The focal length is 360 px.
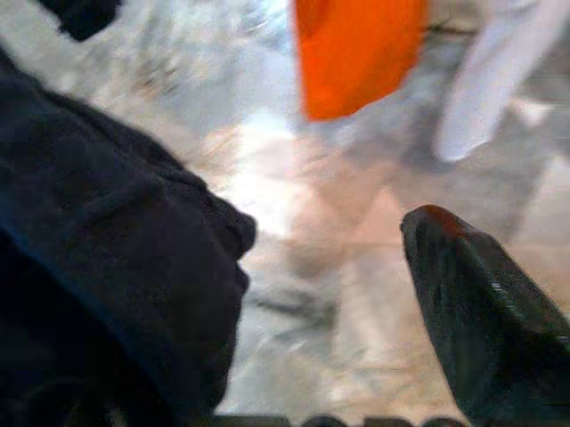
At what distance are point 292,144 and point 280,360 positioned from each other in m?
0.518

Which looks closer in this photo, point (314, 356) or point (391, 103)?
point (314, 356)

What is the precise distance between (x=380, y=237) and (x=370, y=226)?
35 millimetres

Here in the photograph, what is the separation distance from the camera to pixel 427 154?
914 mm

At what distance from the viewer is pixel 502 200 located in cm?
86.2

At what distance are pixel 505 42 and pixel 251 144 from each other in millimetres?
575

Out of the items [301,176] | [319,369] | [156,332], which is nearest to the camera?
[156,332]

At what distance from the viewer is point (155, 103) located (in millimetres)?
1003

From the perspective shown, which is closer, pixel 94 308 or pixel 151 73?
pixel 94 308

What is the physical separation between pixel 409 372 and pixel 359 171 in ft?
1.507

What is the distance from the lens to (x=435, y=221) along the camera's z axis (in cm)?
8.4

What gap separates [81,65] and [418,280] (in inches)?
50.24

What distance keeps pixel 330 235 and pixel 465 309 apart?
2.478 ft

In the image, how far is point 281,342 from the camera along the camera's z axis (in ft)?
2.319

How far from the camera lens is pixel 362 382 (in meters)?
0.675

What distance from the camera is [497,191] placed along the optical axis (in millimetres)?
872

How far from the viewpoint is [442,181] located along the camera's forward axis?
881 millimetres

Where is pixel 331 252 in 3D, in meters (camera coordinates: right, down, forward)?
(0.104, 0.096, 0.800)

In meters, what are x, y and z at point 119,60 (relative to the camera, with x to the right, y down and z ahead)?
(-0.505, -0.457, 1.097)

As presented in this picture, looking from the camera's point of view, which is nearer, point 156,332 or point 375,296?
point 156,332

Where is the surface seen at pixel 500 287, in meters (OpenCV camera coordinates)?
(0.038, 0.014, 0.062)

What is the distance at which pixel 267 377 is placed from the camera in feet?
2.222

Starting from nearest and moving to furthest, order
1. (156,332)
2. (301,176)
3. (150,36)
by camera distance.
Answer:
(156,332) → (301,176) → (150,36)
